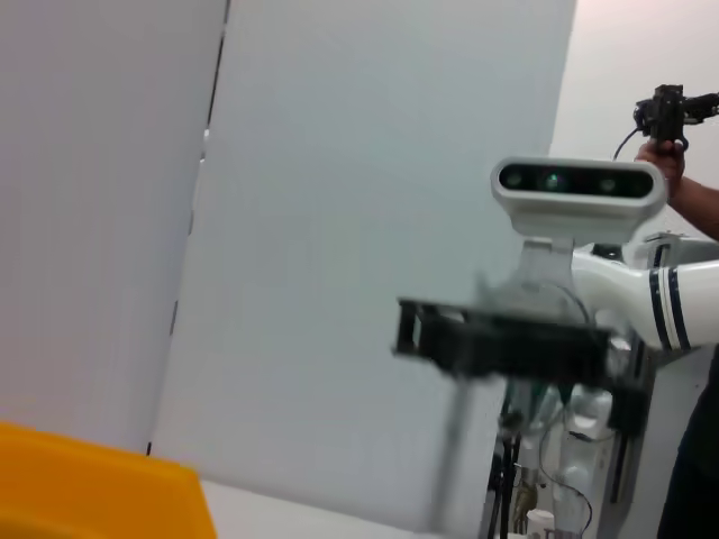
Prompt: From where this photo was taken, how far away is the blurred ruler at pixel (455, 460)?
Response: Approximately 77.3 cm

Prompt: Which one is more in the foreground, the spot at pixel (346, 418) or the yellow trash can at pixel (102, 489)?
Response: The yellow trash can at pixel (102, 489)

Prompt: How far does the spot at pixel (256, 439) lie from the point of view of this shot?
Response: Approximately 80.9 cm

Prompt: Camera distance of the spot at pixel (175, 226)?
Response: Approximately 78.8 cm

Prompt: How far away from the viewer does the spot at pixel (433, 16) sit?
Response: Approximately 77.5 cm

Prompt: How far away from the viewer does the spot at pixel (669, 419) sit?
Response: Approximately 189.9 cm

